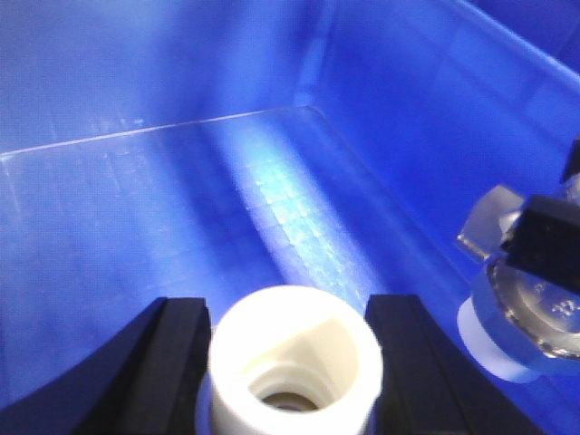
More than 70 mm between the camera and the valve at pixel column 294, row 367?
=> yes
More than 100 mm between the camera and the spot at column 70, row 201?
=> yes
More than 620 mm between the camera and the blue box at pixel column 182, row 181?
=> no
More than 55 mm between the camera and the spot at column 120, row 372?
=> yes
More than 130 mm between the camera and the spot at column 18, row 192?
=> yes
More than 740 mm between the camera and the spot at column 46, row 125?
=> no
